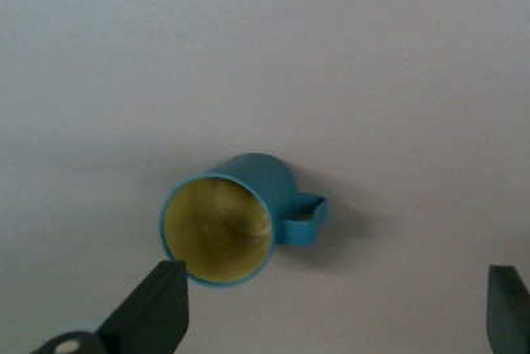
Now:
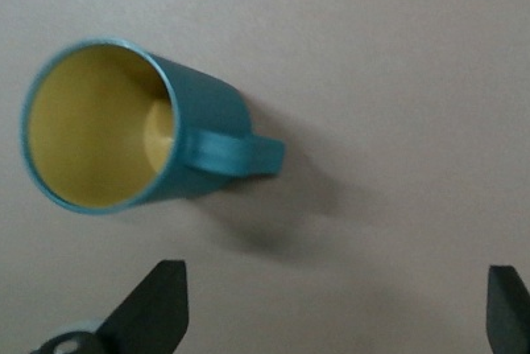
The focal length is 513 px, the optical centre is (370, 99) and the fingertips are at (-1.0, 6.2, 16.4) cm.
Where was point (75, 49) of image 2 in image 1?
[185, 183]
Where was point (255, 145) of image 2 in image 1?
[316, 220]
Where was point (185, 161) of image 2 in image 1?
[278, 242]
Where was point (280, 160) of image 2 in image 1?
[326, 212]
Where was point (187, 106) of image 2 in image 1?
[271, 205]
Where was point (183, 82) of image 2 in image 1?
[261, 186]
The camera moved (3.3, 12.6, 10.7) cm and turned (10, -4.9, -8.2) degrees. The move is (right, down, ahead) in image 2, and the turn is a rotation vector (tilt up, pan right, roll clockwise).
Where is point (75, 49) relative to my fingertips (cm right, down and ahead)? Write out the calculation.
Match in image 1: (185, 183)
Lens distortion: small
Corrected for the turn = (185, 183) rotated by (-10, 4.9, 8.2) degrees = (210, 249)
Disparity in y = 249 - 49 = 200 px
Pixels from centre = 249 - 99 = 150 px
Depth = (focal length · move down - pixels from centre · move ahead) / disparity = (513 · 12.6 - 150 · 10.7) / 200 = (6463.8 - 1605) / 200 = 4858.8 / 200 = 24.3 cm
Right of the camera = (x - centre x) · depth / focal length = (75 - 370) · 24.3 / 513 = -14.0 cm
Down from the camera = (y - centre y) · depth / focal length = (49 - 99) · 24.3 / 513 = -2.4 cm
Offset = (right, down, depth) - fingertips = (-14.0, -2.4, 24.3) - (-1.0, 6.2, 16.4) = (-13.0, -8.6, 7.9) cm
Would closing now pinch that exact spot? no
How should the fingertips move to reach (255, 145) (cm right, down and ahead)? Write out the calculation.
Match in image 1: (316, 220)
Lens distortion: small
Corrected for the turn = (316, 220) rotated by (-10, 4.9, 8.2) degrees = (334, 312)
Disparity in y = 312 - 145 = 167 px
Pixels from centre = 312 - 99 = 213 px
Depth = (focal length · move down - pixels from centre · move ahead) / disparity = (513 · 12.6 - 213 · 10.7) / 167 = (6463.8 - 2279.1) / 167 = 4184.7 / 167 = 25.1 cm
Right of the camera = (x - centre x) · depth / focal length = (255 - 370) · 25.1 / 513 = -5.6 cm
Down from the camera = (y - centre y) · depth / focal length = (145 - 99) · 25.1 / 513 = 2.3 cm
Offset = (right, down, depth) - fingertips = (-5.6, 2.3, 25.1) - (-1.0, 6.2, 16.4) = (-4.6, -3.9, 8.7) cm
Would closing now pinch that exact spot? no
